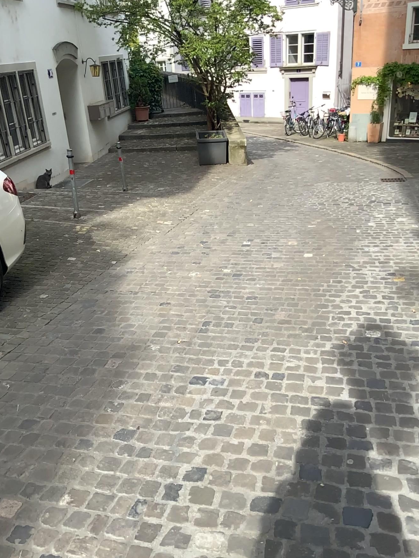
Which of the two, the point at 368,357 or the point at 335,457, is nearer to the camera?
the point at 335,457

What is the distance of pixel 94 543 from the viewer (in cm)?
182

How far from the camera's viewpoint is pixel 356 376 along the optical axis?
107 inches

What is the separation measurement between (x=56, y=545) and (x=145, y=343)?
1.58m

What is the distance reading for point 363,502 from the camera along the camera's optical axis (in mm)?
1905

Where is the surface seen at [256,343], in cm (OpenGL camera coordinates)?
(30, -41, -319)

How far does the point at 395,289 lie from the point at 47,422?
2691mm

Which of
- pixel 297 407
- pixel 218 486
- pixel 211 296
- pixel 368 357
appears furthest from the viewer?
pixel 211 296

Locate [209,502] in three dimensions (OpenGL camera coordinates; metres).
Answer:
(0.00, -0.86, -1.95)

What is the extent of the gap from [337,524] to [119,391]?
1.36 meters

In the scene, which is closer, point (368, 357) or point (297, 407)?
point (297, 407)

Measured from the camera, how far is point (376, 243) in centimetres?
498

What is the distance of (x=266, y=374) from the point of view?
282 centimetres

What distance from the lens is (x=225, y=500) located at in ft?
6.43

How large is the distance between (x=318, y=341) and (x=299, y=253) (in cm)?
182

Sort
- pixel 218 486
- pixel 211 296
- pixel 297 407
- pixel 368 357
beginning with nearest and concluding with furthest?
pixel 218 486
pixel 297 407
pixel 368 357
pixel 211 296

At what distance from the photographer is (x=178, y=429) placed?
7.91ft

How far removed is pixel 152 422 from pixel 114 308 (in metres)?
1.55

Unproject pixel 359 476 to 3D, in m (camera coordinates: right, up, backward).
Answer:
(0.60, -0.79, -2.03)

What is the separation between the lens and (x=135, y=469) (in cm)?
216

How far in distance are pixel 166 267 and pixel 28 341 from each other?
1.62 m

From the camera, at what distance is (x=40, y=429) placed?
2.47 metres
